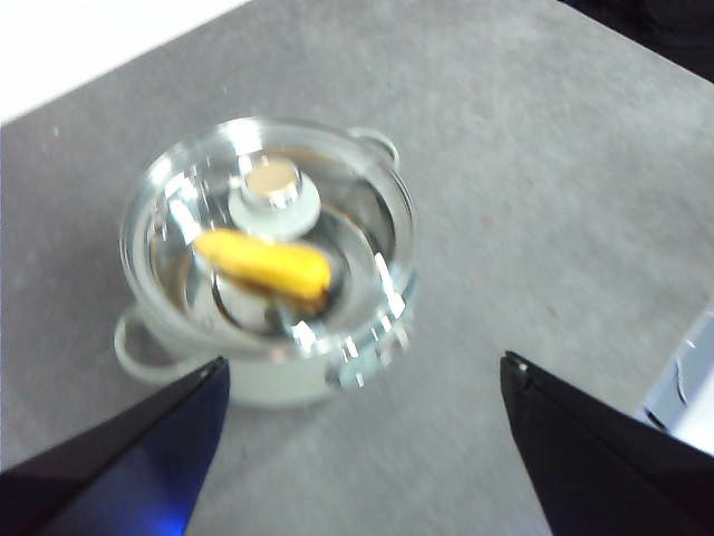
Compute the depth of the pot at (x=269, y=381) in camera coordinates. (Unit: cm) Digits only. 40.6
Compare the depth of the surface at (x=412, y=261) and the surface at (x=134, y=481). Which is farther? surface at (x=412, y=261)
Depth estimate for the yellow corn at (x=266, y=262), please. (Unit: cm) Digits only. 47.8
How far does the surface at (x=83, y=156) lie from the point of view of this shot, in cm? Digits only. 62.2
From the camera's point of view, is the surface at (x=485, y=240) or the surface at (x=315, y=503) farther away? surface at (x=485, y=240)
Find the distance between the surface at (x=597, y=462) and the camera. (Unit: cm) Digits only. 8.9
